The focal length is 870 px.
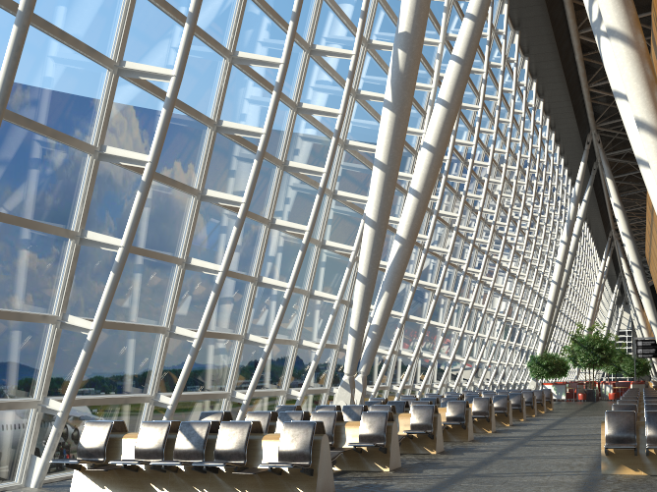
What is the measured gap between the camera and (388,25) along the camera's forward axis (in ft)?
67.4

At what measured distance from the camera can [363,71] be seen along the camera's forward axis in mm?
19643

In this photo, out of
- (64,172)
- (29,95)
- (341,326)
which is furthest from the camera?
(341,326)

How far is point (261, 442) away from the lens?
1014 centimetres

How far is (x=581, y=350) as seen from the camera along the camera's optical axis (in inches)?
1865

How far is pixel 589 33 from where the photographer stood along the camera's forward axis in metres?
39.5

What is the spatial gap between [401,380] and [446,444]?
10472mm

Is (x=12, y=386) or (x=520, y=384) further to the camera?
(x=520, y=384)

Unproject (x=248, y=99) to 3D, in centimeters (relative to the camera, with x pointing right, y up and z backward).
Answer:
(-134, 245, -1509)

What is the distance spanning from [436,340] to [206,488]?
2163cm

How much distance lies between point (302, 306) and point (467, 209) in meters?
14.0

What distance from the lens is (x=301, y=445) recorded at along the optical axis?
979 cm

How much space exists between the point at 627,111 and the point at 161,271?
425 inches

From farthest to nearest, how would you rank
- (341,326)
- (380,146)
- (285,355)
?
(341,326)
(285,355)
(380,146)

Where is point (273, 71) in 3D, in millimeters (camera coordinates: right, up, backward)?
(-946, 3058, -15756)

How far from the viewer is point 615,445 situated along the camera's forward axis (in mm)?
11122

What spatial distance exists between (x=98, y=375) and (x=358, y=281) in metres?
6.48

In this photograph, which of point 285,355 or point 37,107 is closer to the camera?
point 37,107

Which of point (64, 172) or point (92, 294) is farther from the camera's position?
point (92, 294)

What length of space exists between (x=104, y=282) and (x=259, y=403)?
6389 millimetres

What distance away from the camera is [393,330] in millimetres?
25818

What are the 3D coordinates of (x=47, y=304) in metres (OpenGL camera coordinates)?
(-3.56, -0.76, -11.24)

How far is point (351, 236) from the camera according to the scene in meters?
20.9
